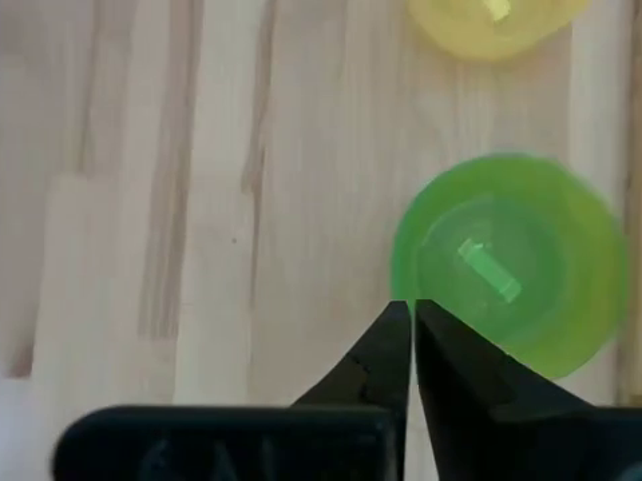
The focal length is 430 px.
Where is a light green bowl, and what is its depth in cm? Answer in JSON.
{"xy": [508, 253], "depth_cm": 25.9}
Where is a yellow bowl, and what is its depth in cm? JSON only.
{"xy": [486, 31], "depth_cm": 26.6}
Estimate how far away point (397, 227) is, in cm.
26.1
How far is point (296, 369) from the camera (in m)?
0.26
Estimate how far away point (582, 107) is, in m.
0.26
